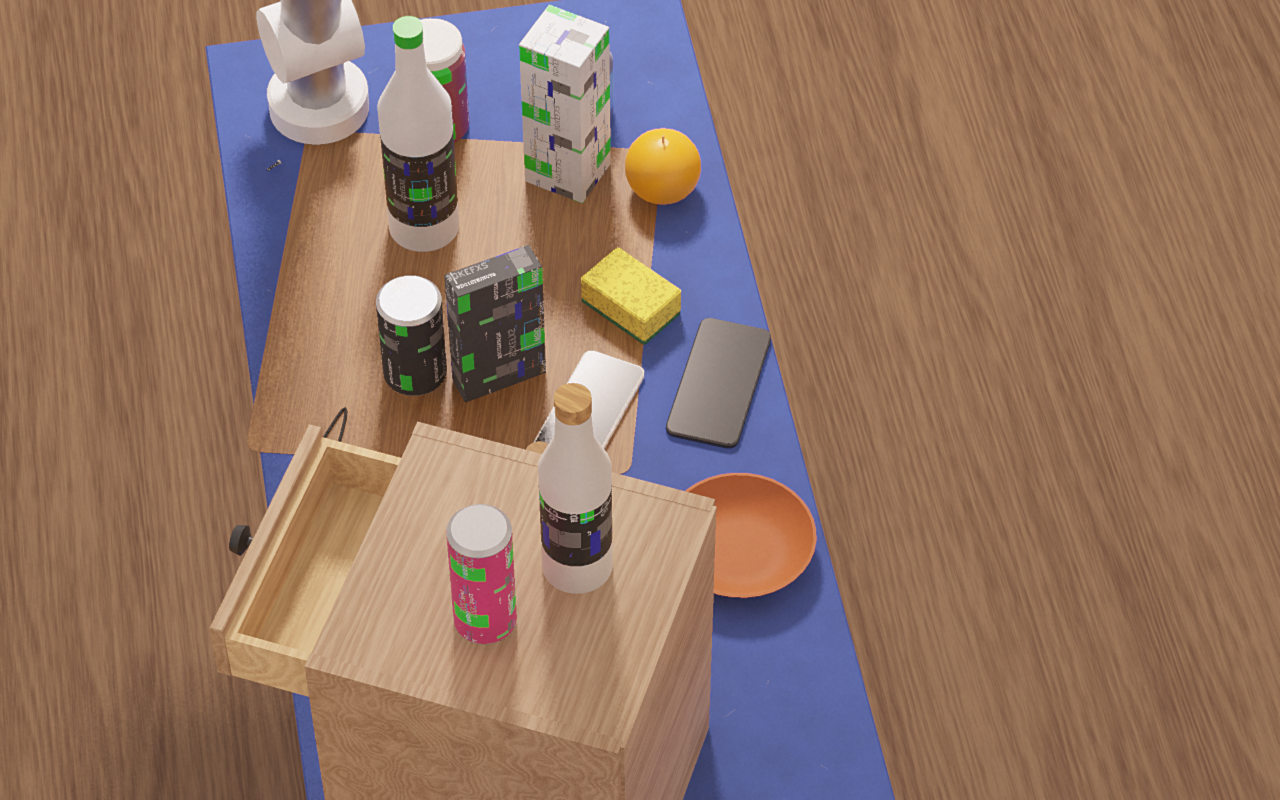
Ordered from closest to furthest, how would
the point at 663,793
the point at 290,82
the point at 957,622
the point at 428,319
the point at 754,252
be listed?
the point at 663,793 < the point at 428,319 < the point at 290,82 < the point at 957,622 < the point at 754,252

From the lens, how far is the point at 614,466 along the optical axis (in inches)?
124.07

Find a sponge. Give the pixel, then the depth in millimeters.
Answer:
(631, 296), 3237 millimeters

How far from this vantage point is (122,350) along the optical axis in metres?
4.227

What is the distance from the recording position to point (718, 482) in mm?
3111

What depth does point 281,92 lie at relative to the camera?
3.422m

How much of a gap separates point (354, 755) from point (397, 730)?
0.249 ft

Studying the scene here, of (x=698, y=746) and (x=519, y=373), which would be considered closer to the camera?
(x=698, y=746)

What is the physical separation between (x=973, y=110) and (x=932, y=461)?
641 mm

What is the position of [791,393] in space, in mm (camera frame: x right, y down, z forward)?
(204, -9, 4182)

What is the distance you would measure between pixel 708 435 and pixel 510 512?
0.526m

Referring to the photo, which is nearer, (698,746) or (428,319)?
(698,746)

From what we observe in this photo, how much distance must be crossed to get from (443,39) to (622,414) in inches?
18.45

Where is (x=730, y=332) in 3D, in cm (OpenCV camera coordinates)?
(9.5, -7.1, 324.9)

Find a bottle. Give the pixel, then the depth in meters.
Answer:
(575, 497), 2.515 meters

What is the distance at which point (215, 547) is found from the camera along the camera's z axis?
4026 mm

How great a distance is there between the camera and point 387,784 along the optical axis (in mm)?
2691

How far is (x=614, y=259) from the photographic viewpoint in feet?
10.723

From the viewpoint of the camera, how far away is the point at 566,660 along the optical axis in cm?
258.3
